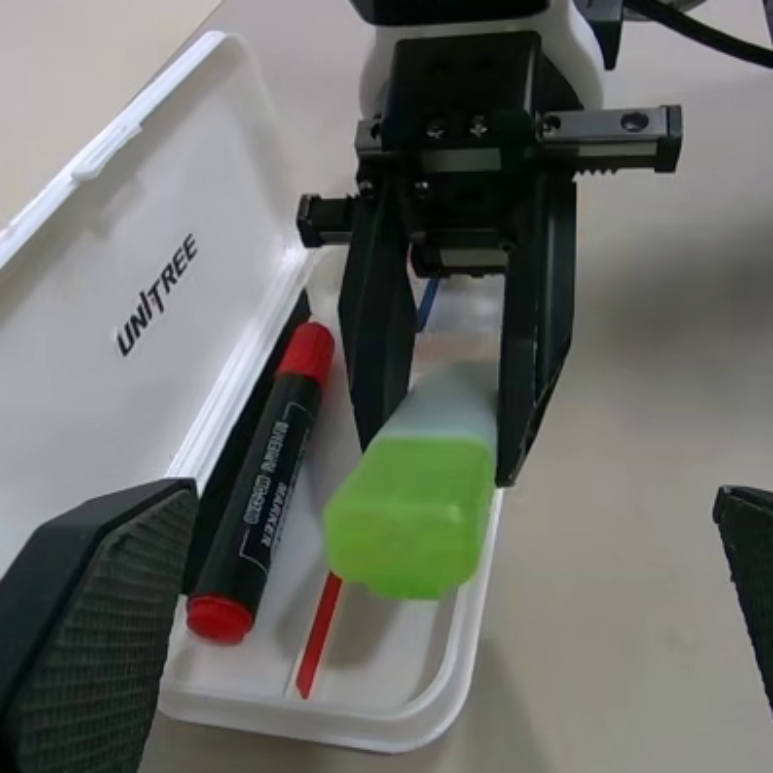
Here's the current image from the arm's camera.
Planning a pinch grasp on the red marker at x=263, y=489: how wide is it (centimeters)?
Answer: 1.6 cm
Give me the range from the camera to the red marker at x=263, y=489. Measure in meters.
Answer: 0.210 m
